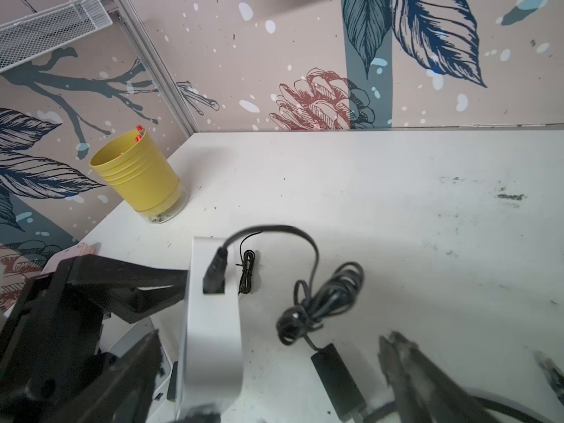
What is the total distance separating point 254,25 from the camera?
50.6 cm

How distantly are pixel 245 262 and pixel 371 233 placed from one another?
0.186 meters

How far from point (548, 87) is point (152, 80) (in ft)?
2.891

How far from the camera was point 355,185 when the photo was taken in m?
0.407

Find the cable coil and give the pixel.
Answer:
[302, 314]

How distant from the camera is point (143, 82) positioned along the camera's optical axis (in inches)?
26.76

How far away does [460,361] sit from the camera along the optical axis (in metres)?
0.226

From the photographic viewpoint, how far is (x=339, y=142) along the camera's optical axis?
501 mm

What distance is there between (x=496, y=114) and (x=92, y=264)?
585 mm

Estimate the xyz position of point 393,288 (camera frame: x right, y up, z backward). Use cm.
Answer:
(12.9, -8.4, -28.3)

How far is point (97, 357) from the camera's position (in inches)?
6.06

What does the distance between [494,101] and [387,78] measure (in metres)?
0.176

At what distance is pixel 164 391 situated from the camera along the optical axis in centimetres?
27.7

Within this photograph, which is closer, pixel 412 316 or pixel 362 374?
pixel 362 374

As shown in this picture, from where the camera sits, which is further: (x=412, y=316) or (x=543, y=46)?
(x=543, y=46)

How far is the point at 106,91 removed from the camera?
23.96 inches

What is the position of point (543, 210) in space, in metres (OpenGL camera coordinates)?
(0.307, 0.002, -0.291)
